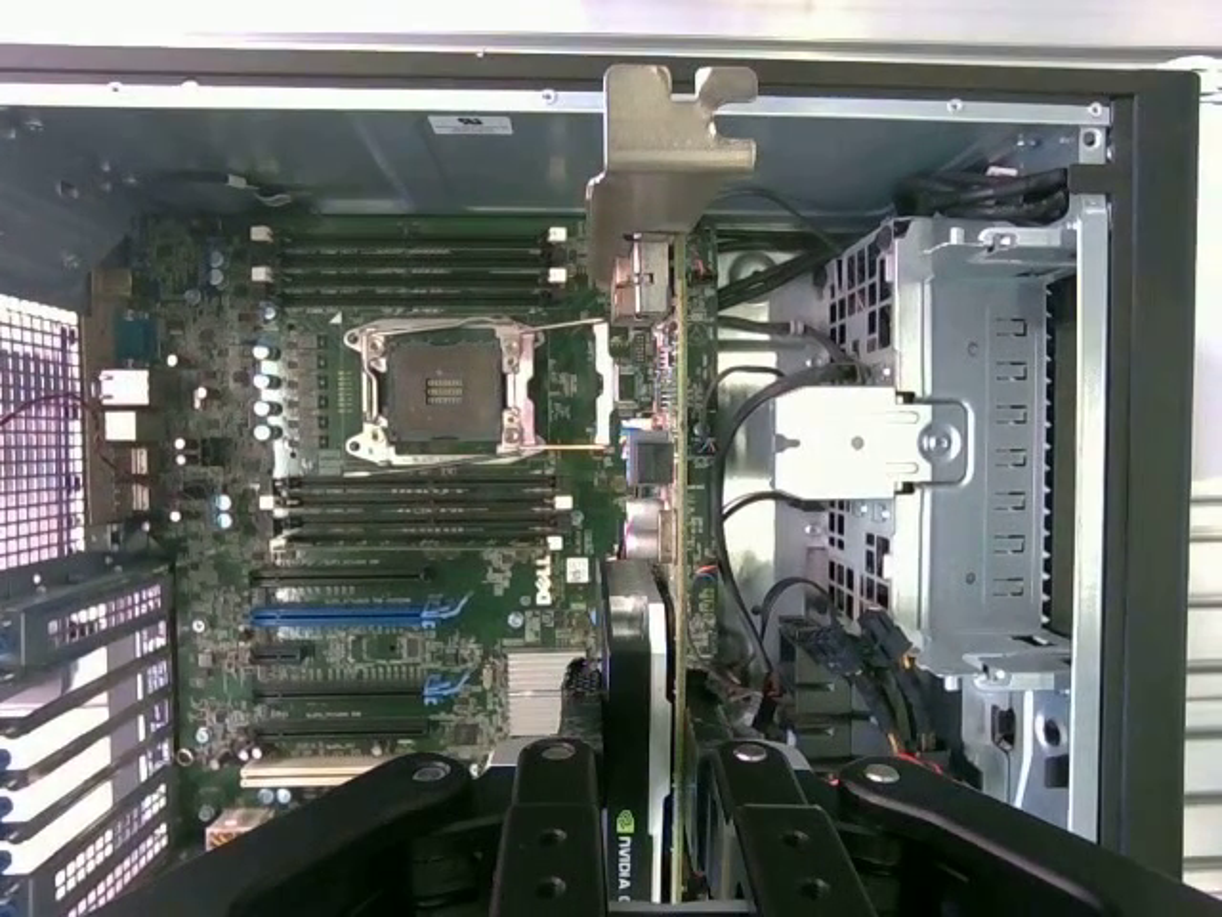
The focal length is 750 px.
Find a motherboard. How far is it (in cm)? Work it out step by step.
Pixel: (405, 444)
Edges: (151, 520), (705, 520)
Size in pixels = 705 - 151 = 554 px
Actual size ≈ 28.7 cm
Depth = focal length · actual size / size in pixels = 750 · 28.7 / 554 = 38.9 cm
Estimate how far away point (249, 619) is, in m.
0.39
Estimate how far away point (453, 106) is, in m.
0.24
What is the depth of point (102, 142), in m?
0.28
